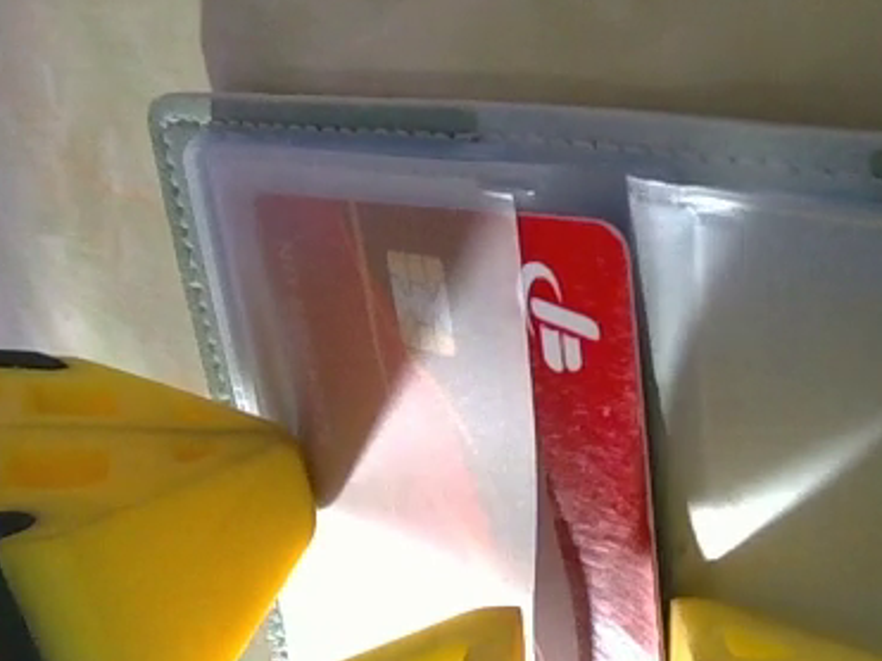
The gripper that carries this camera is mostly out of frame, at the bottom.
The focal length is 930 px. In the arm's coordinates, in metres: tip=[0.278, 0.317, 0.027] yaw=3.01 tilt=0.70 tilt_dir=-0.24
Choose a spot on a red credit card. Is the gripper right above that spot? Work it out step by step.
Red credit card: at (576, 277)
Spot straight below the gripper: (623, 623)
Offset right in the picture ≈ -0.005 m
Offset up in the picture ≈ 0.038 m
Picture right, in the arm's axes = (cos(yaw), sin(yaw)) = (cos(3.01), sin(3.01)) = (-0.991, 0.131)
Picture up, in the arm's axes = (-sin(yaw), cos(yaw)) = (-0.131, -0.991)
Move = offset right * picture right + offset up * picture up = -0.005 * (-0.991, 0.131) + 0.038 * (-0.131, -0.991) = (0.000, -0.038) m
New position = tip + move = (0.278, 0.317) + (0.000, -0.038) = (0.278, 0.279) m
Length of the move = sqrt(0.000^2 + (-0.038)^2) = 0.038 m
Lined up (within 0.02 m)? 0.038 >= 0.02, so no
